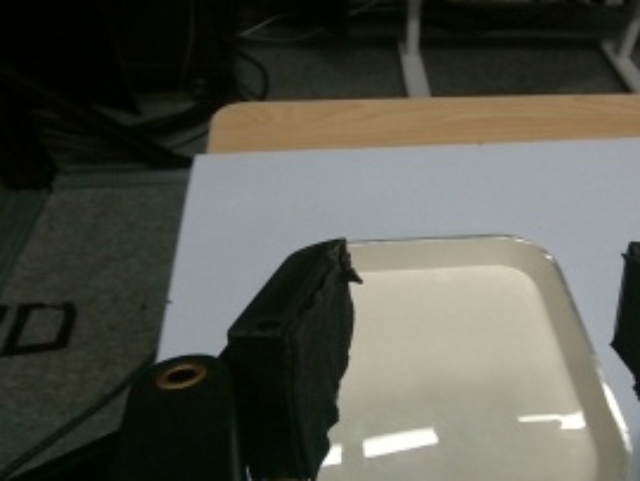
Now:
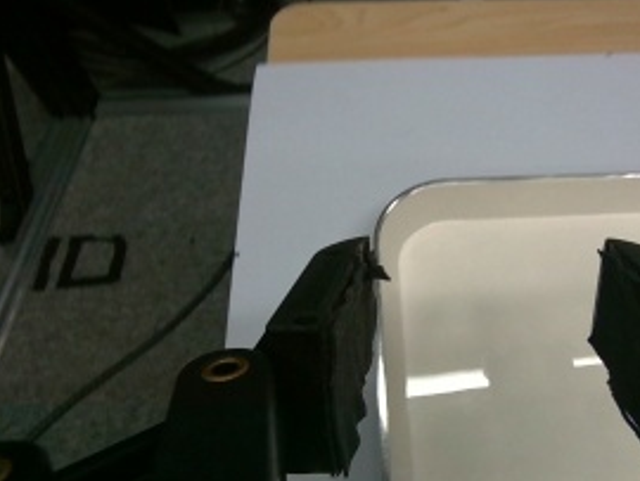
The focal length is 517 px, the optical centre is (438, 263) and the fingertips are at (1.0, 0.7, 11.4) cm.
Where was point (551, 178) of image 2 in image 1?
[420, 240]
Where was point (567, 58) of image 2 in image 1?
[448, 147]
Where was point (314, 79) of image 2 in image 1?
[242, 166]
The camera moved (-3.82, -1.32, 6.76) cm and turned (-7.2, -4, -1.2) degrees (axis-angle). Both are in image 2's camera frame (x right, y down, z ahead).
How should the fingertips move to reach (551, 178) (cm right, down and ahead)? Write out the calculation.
In image 1: (420, 240)
Lens distortion: small
Corrected for the turn = (420, 240) rotated by (7.2, 4, 1.2) degrees = (457, 174)
Disparity in x = 457 - 551 = -94 px
Pixels from centre = 457 - 438 = 19 px
Depth = (focal length * move right - pixels from centre * move ahead) / disparity = (517 * (-3.82) - 19 * 6.76) / (-94) = (-1974.94 - 128.44) / (-94) = -2103.38 / (-94) = 22.4 cm
Right of the camera = (x - centre x) * depth / focal length = (551 - 438) * 22.4 / 517 = 4.9 cm
Down from the camera = (y - centre y) * depth / focal length = (178 - 263) * 22.4 / 517 = -3.7 cm
From the fingertips = (right, down, depth) - fingertips = (4.9, -3.7, 22.4) - (1.0, 0.7, 11.4) = (3.9, -4.4, 11.0) cm
Between the fingers? no
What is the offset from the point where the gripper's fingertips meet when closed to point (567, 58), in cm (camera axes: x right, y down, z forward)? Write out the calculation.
In image 1: (448, 147)
Lens distortion: small
Corrected for the turn = (448, 147) rotated by (7.2, 4, 1.2) degrees = (489, 76)
Disparity in x = 489 - 567 = -78 px
Pixels from centre = 489 - 438 = 51 px
Depth = (focal length * move right - pixels from centre * move ahead) / disparity = (517 * (-3.82) - 51 * 6.76) / (-78) = (-1974.94 - 344.76) / (-78) = -2319.7 / (-78) = 29.7 cm
Right of the camera ~ 7.5 cm
Down from the camera ~ -11.9 cm
From the fingertips = (right, down, depth) - fingertips = (7.5, -11.9, 29.7) - (1.0, 0.7, 11.4) = (6.5, -12.6, 18.3) cm
Between the fingers? no
